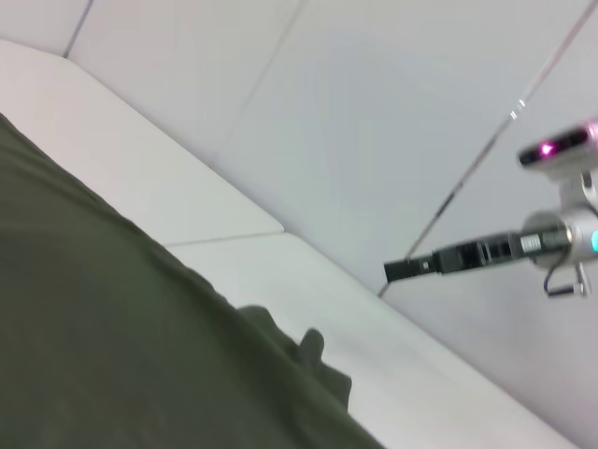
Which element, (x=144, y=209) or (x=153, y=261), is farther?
(x=144, y=209)

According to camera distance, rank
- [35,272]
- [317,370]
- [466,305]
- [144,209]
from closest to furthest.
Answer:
[35,272] → [317,370] → [144,209] → [466,305]

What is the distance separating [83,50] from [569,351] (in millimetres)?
988

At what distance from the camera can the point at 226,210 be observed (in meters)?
0.864

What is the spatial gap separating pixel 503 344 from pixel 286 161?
444 mm

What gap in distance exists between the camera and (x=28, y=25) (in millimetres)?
1016

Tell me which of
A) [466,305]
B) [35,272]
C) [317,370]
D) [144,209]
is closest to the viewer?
[35,272]

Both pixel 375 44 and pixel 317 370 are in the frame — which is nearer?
pixel 317 370

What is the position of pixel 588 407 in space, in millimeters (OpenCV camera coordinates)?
(412, 250, 801)

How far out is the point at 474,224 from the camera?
33.03 inches

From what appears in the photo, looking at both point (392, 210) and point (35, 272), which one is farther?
point (392, 210)

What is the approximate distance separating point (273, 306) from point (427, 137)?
14.78 inches

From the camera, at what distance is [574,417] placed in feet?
2.652

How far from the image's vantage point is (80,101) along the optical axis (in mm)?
932

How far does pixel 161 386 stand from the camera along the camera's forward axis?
43.2 centimetres

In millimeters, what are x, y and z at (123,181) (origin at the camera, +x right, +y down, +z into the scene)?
(-220, -61, 744)

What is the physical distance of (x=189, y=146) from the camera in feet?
3.407

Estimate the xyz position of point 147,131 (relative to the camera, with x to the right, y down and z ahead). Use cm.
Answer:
(-25.3, -16.8, 99.4)

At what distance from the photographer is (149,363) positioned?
448 mm

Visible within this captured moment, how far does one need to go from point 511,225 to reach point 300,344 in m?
0.392

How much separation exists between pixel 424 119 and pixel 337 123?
139 millimetres

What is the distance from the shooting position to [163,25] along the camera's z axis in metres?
1.035

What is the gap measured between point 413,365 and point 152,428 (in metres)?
0.434
